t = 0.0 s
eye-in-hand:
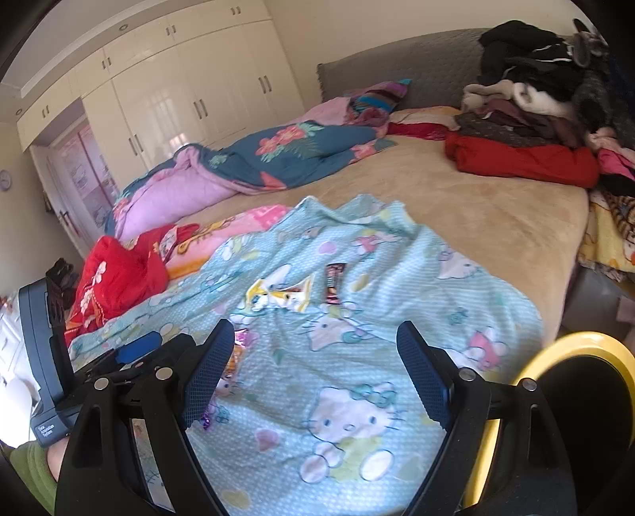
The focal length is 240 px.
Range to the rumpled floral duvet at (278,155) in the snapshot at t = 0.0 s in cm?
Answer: 86.1
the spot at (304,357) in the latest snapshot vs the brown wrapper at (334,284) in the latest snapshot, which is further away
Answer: brown wrapper at (334,284) in the latest snapshot
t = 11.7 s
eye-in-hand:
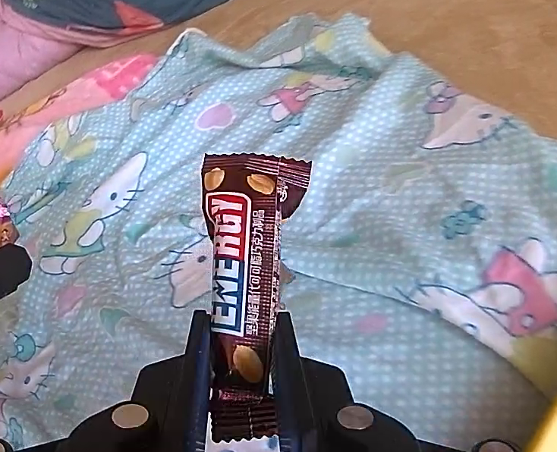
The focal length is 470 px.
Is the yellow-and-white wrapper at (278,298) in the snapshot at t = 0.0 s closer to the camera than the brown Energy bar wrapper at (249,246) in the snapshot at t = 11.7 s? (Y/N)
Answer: N
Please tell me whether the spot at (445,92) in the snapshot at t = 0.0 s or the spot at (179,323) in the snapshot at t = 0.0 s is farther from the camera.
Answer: spot at (445,92) in the snapshot at t = 0.0 s
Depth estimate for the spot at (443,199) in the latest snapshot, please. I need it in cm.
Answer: 26.6
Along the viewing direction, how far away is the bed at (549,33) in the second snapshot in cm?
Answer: 36.9
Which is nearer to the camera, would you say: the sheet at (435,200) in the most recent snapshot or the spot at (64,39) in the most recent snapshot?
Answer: sheet at (435,200) in the most recent snapshot
